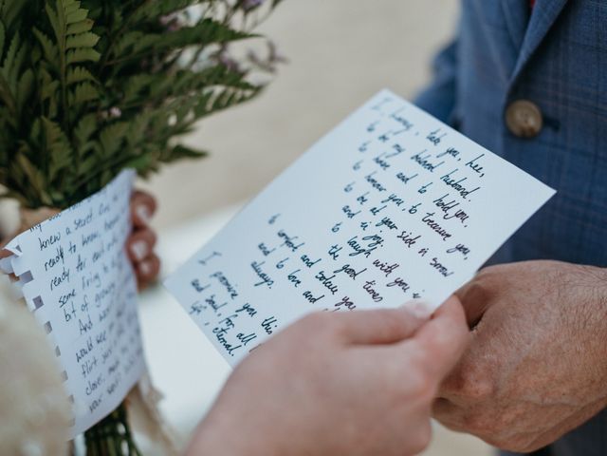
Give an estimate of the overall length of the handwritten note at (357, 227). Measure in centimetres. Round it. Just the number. 17
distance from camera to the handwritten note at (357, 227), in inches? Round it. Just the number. 19
